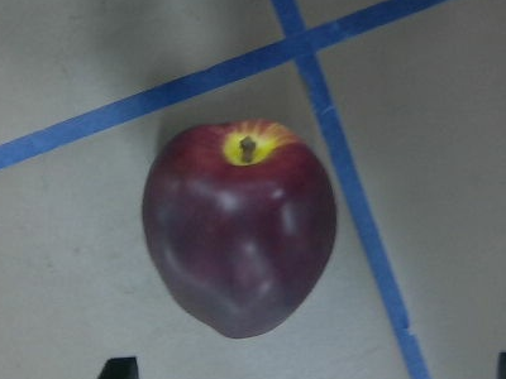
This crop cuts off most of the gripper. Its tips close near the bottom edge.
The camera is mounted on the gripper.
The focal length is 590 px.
finger alignment to the red apple at (x=238, y=205):
Left: 2 cm and up: 3 cm
axial distance tip to the red apple at (x=238, y=205):
6 cm
